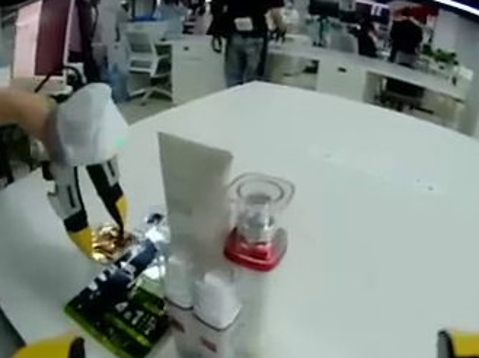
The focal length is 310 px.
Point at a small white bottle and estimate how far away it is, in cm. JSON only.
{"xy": [216, 317], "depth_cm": 19.0}
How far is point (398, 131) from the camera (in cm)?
82.1
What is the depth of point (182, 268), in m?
0.189
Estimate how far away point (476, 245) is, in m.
0.402
